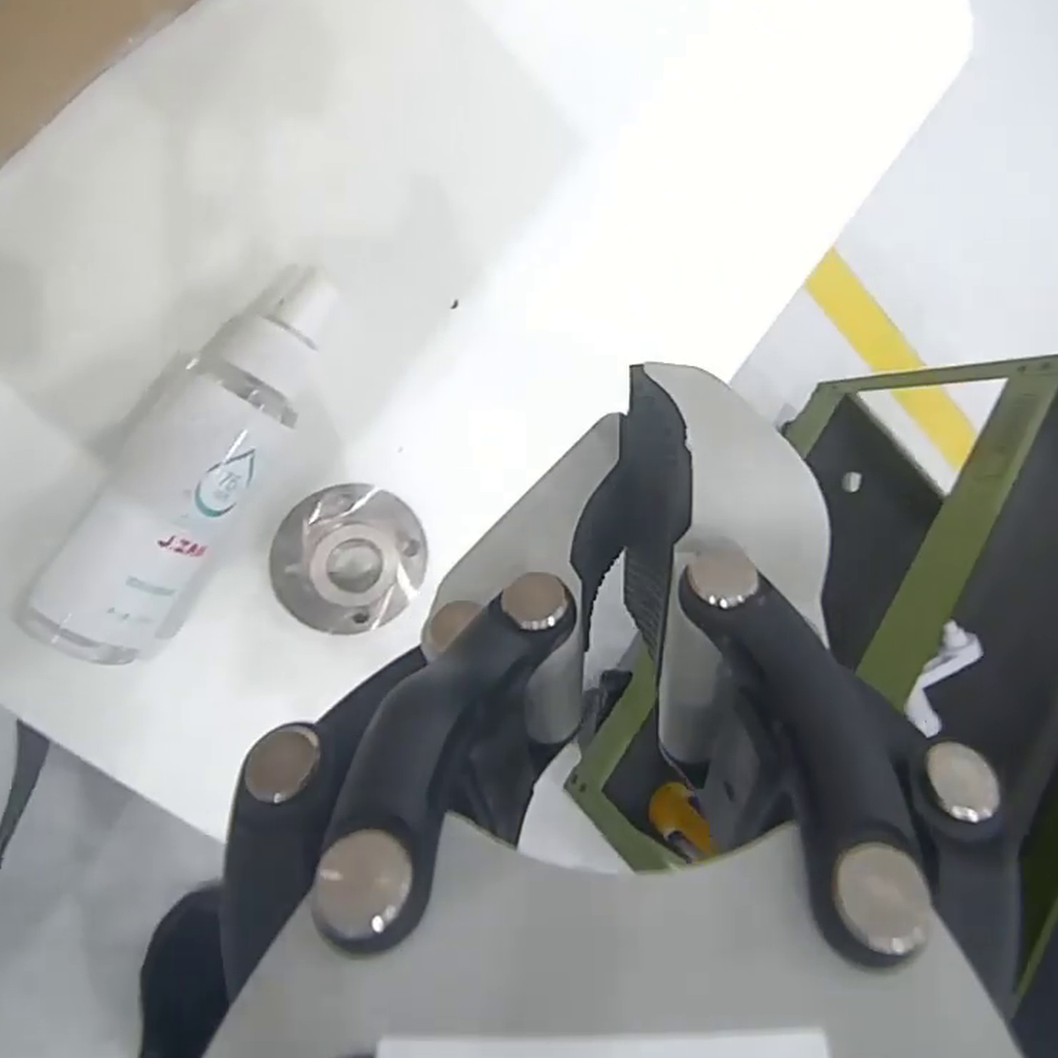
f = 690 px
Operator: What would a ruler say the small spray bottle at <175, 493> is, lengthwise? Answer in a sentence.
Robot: Based on the photo, the length of the small spray bottle at <175, 493> is estimated at 0.141 m.
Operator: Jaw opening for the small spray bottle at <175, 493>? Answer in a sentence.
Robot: Side to side, the width of the small spray bottle at <175, 493> is about 0.040 m.
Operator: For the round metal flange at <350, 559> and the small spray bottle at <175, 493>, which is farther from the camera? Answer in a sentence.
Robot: Of the round metal flange at <350, 559> and the small spray bottle at <175, 493>, the one with the larger depth is the round metal flange.
